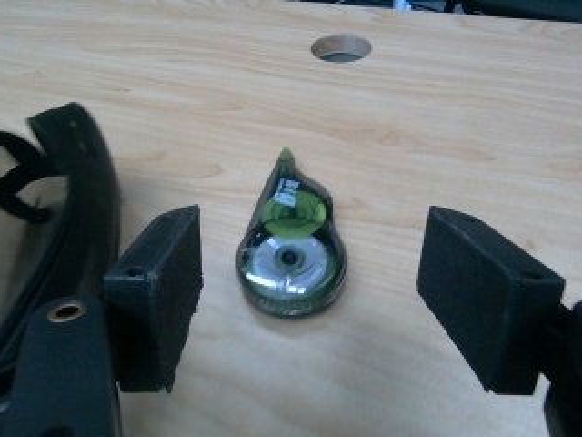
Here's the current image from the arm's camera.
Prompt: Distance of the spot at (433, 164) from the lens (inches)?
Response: 9.0 in

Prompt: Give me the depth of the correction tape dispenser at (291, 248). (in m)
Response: 0.177 m

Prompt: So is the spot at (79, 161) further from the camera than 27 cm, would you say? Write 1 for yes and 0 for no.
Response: 0

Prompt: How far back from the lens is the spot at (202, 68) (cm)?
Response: 32.0 cm

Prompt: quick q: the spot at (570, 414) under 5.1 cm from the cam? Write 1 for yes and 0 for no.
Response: 0

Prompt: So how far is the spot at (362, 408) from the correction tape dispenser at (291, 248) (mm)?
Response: 69 mm

